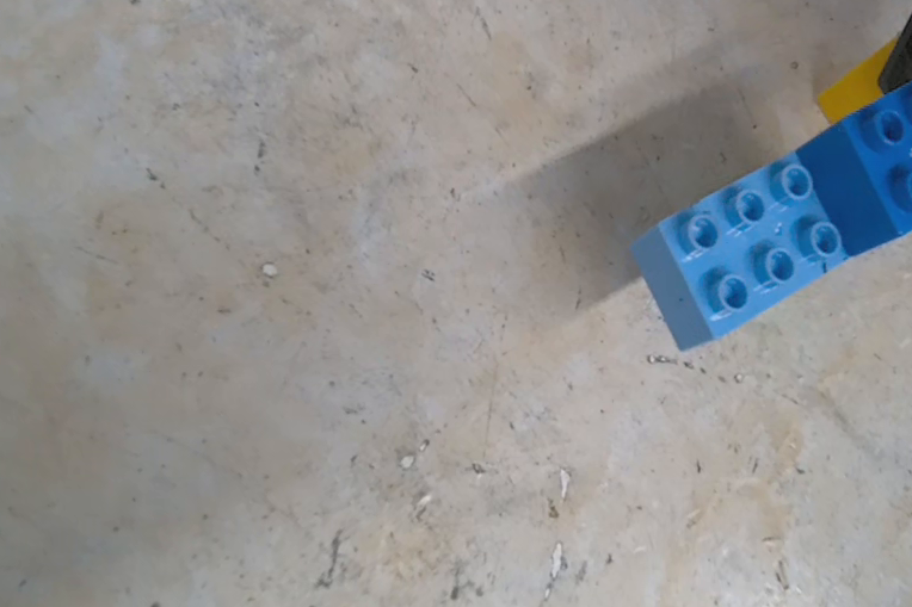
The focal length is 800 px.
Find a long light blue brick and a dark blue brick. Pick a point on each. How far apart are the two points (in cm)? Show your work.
Long light blue brick: at (738, 256), depth ≈ 20.3 cm
Dark blue brick: at (893, 169), depth ≈ 20.2 cm
Difference in the image plane ≈ 4.4 cm
Depth difference = 20.3 − 20.2 = 0.1 cm
Straight-line distance = √(difference in the image plane² + depth difference²) = √(4.4² + 0.1²) = 4.4 cm
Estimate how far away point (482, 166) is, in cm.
24.8
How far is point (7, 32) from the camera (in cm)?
21.4
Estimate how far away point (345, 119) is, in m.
0.238
